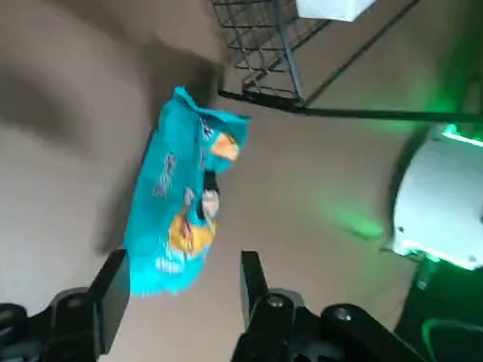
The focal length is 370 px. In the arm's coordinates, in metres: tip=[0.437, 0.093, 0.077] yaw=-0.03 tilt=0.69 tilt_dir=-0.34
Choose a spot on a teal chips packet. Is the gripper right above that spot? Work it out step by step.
Teal chips packet: at (181, 192)
Spot straight below the gripper: (114, 202)
Gap right in the picture: about 0.025 m
Gap up in the picture: about 0.012 m
Picture right, in the arm's axes = (cos(yaw), sin(yaw)) = (cos(-0.03), sin(-0.03)) = (1.000, -0.030)
Picture up, in the arm's axes = (-sin(yaw), cos(yaw)) = (0.030, 1.000)
Move = gap right * picture right + gap up * picture up = 0.025 * (1.000, -0.030) + 0.012 * (0.030, 1.000) = (0.025, 0.011) m
Goal = tip + move = (0.437, 0.093) + (0.025, 0.011) = (0.462, 0.104) m
Distance to move = sqrt(0.025^2 + 0.011^2) = 0.027 m
Lined up (within 0.02 m)? 0.027 >= 0.02, so no
